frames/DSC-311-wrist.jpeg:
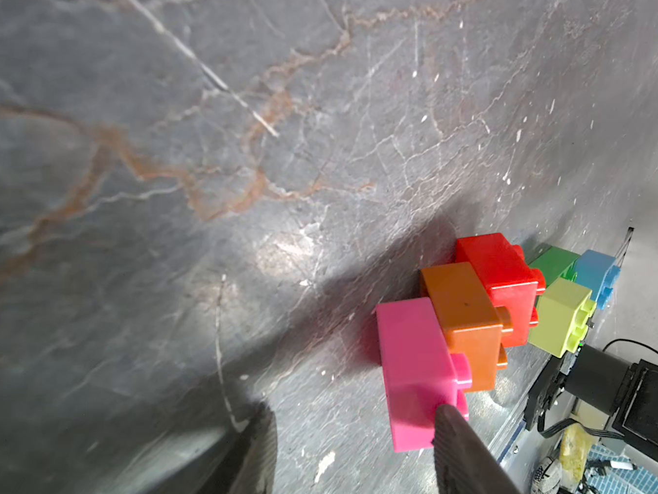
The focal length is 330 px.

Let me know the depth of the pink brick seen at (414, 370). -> 8.9 centimeters
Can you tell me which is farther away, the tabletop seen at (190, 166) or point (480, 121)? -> point (480, 121)
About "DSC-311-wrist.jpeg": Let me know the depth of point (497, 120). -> 12.6 centimeters
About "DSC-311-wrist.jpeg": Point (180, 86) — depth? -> 5.7 centimeters
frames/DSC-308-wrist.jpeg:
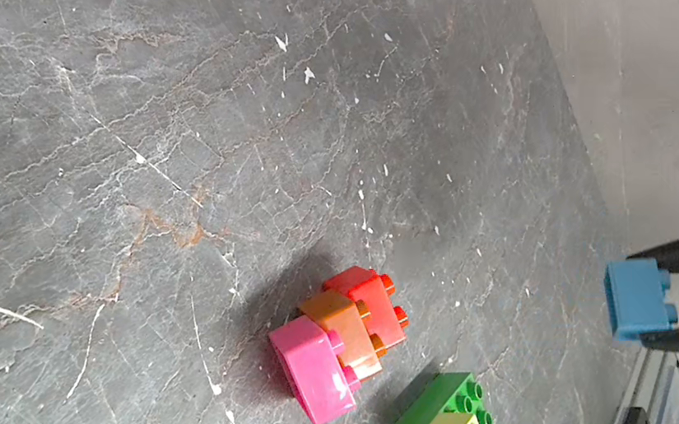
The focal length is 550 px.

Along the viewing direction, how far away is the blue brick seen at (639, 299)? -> 31.7 centimeters
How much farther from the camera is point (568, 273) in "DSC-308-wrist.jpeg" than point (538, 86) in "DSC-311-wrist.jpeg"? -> 46.3 centimeters
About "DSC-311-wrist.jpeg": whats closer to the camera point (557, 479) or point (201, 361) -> point (201, 361)
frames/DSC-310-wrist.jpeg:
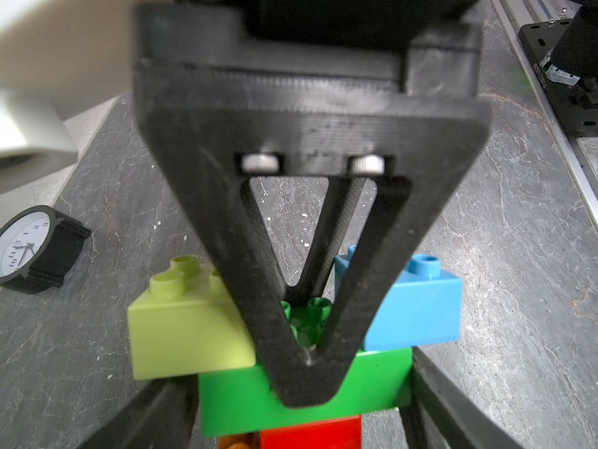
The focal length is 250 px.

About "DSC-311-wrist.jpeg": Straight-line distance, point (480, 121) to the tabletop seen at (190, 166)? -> 10.3 centimeters
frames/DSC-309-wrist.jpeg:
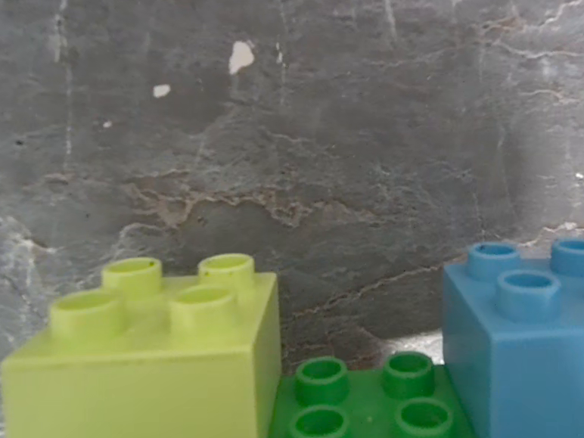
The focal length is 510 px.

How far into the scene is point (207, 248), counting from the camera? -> 11.0 centimeters
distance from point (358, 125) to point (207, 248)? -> 3.9 centimeters
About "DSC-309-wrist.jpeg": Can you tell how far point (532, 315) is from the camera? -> 6.6 centimeters
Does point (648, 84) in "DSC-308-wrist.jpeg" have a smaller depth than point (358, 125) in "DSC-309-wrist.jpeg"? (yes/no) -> no
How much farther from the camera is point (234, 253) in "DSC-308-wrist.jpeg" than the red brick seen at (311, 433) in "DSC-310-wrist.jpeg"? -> 16.9 centimeters
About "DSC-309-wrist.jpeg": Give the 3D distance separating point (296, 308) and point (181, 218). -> 3.0 centimeters
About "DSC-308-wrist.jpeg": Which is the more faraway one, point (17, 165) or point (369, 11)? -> point (369, 11)
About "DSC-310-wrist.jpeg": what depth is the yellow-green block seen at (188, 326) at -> 6.6 centimeters
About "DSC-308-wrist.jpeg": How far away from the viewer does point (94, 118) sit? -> 19.9 centimeters
